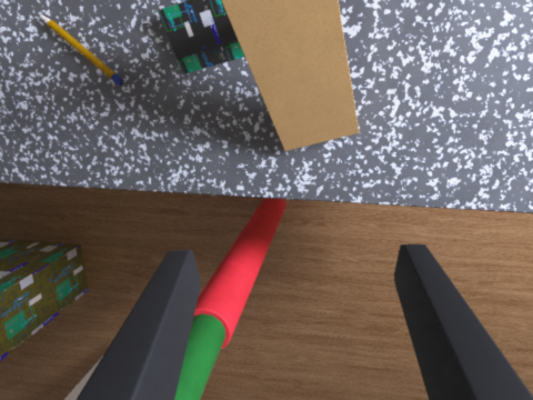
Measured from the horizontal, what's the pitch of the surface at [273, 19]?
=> 38°
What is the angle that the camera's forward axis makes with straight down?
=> 20°
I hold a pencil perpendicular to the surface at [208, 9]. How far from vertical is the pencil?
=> 15°
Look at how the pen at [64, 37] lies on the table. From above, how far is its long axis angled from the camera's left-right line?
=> 39°
